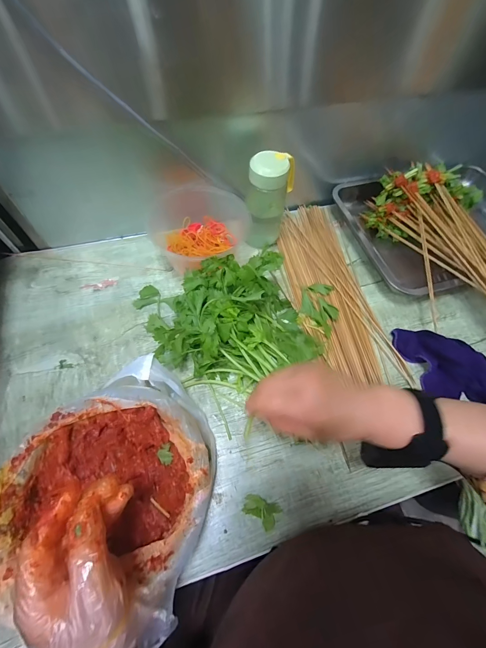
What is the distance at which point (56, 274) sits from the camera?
500 millimetres

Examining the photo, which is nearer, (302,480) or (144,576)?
(144,576)

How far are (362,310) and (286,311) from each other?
0.456 feet

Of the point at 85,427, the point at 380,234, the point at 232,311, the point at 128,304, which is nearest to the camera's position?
the point at 85,427

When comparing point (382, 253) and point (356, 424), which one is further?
point (382, 253)

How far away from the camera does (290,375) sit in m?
0.28

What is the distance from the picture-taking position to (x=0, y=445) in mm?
372

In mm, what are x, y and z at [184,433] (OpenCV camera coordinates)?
(-69, 128, 327)

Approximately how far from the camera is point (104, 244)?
0.54 m

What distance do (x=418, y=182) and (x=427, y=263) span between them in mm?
192

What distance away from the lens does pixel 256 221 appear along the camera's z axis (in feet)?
1.67

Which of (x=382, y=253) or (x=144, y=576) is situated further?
(x=382, y=253)

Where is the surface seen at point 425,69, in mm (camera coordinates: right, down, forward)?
(812, -1132, 1241)

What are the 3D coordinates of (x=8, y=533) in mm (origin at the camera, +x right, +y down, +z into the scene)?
(-235, 209, 280)

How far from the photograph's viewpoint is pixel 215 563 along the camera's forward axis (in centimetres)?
32.8

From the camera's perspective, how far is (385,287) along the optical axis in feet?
1.75

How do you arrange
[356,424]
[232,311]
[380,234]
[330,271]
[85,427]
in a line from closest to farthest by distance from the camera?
[356,424] → [85,427] → [232,311] → [330,271] → [380,234]

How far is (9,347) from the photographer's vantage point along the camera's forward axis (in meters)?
0.43

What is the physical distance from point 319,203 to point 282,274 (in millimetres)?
232

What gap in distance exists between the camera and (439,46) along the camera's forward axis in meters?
1.14

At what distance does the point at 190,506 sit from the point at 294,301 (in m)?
0.34

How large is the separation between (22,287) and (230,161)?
0.43 meters

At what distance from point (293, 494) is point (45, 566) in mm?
266
